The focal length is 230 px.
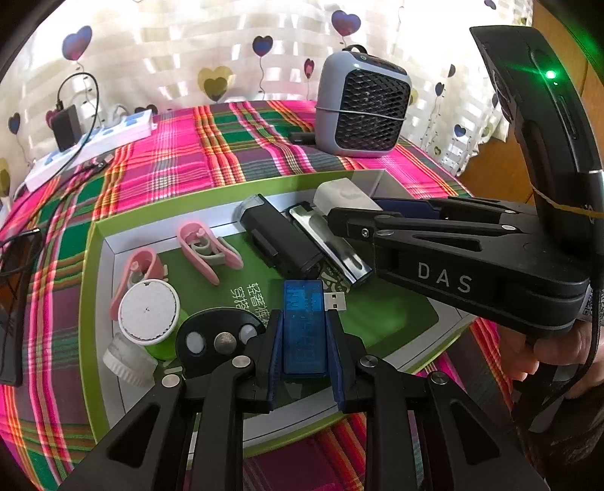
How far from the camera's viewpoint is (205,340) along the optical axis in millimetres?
94

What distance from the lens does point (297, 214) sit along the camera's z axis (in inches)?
6.67

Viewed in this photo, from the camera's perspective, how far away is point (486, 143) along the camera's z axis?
0.618m

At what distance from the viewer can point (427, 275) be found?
0.065 meters

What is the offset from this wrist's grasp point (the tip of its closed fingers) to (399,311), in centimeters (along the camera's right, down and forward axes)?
(6.7, 0.2, 1.4)

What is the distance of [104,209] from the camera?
0.157 m

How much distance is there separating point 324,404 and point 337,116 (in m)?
0.251

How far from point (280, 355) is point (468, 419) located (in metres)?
0.079

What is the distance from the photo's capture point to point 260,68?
32.7cm

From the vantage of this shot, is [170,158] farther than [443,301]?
Yes

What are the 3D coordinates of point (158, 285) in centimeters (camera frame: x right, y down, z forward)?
(-6.8, 1.4, 9.5)

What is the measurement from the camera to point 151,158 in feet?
0.706

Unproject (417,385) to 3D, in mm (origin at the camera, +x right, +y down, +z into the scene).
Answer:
(41, 45, 65)

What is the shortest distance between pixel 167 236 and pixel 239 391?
4.84 inches

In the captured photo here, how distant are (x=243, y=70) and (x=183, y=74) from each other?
111 mm

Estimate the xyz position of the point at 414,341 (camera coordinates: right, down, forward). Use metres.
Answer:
(0.074, 0.056, 0.132)

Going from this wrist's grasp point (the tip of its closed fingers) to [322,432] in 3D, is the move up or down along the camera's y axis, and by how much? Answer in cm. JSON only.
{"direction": "down", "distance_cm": 5.6}

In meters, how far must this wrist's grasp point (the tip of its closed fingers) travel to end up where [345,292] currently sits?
0.036

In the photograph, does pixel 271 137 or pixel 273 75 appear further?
pixel 273 75

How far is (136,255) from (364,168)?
236 millimetres

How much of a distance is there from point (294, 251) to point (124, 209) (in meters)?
0.165

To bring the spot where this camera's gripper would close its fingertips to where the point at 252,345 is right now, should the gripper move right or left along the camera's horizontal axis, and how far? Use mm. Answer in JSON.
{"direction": "left", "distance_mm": 20}

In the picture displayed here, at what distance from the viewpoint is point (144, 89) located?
254mm

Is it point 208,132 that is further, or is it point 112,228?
point 208,132

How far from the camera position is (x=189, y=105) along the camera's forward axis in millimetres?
330

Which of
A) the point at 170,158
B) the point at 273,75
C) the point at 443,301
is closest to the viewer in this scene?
the point at 443,301

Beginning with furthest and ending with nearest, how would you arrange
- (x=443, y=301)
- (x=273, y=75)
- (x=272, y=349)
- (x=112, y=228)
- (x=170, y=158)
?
(x=273, y=75)
(x=170, y=158)
(x=112, y=228)
(x=272, y=349)
(x=443, y=301)
